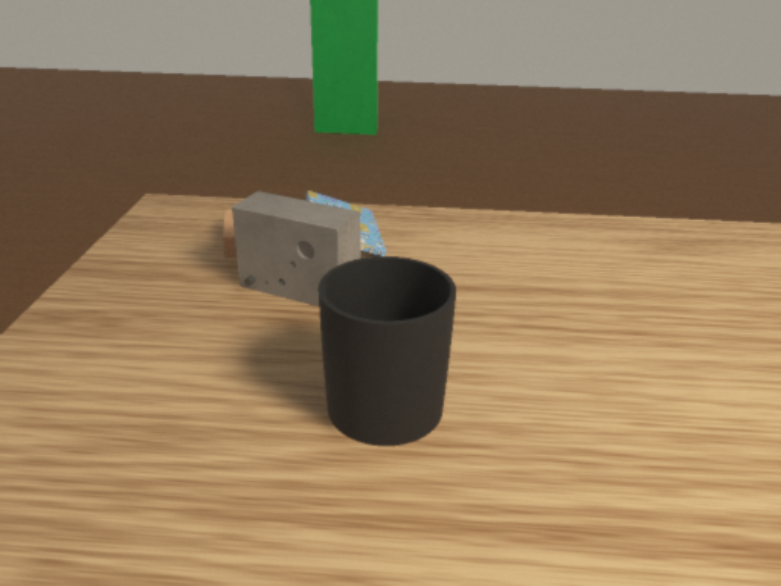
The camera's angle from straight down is 60 degrees.
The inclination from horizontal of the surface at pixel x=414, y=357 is 89 degrees.
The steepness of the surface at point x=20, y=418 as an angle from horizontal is 0 degrees.
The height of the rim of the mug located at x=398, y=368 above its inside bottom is 10.4 centimeters.
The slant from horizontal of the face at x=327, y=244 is 90 degrees.
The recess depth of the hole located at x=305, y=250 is 0.4 centimeters.
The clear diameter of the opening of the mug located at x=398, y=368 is 9.0 centimeters.
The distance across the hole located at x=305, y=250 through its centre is 1.9 centimeters.
